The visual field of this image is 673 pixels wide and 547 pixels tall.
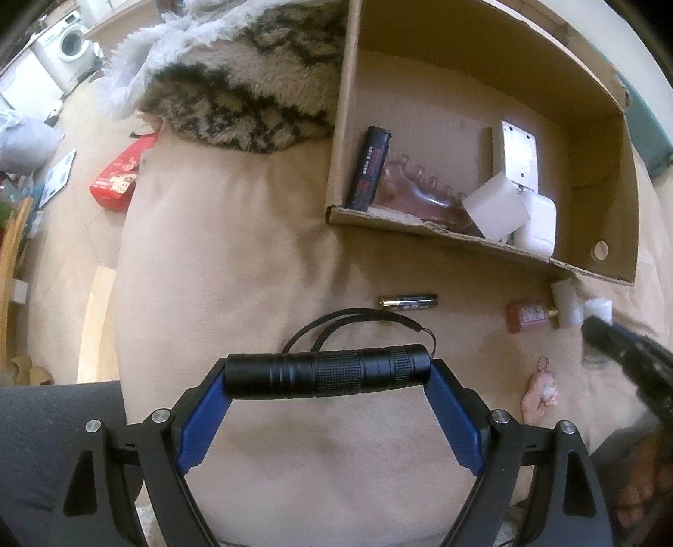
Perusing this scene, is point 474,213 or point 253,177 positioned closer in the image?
point 474,213

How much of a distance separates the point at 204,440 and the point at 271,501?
12.8 cm

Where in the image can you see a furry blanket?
(247, 90)

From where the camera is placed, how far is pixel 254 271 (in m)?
0.17

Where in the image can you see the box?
(441, 234)

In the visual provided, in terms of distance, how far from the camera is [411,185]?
0.642ft

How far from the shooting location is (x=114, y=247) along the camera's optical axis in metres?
0.62

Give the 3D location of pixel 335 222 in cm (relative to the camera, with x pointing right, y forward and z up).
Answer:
(-0.1, 18.1, 3.6)

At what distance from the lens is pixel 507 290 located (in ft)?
0.63

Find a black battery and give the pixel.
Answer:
[372, 169]

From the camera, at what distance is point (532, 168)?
0.593ft

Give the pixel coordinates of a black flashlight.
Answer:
(329, 373)

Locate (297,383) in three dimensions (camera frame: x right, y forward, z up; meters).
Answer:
(-0.015, 0.094, -0.041)

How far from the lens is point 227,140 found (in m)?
0.19

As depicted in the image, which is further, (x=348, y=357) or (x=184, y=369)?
(x=184, y=369)

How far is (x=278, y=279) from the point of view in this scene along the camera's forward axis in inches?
6.89

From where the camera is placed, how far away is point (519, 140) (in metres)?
0.18

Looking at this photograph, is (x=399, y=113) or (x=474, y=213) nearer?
(x=474, y=213)

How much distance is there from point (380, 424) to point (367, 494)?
0.06 m

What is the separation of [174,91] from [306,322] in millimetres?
232

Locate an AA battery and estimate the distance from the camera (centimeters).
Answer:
[409,302], 17.7 centimeters

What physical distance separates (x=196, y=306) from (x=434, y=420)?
18.7 centimetres

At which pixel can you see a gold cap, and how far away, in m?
(552, 312), 0.189 m
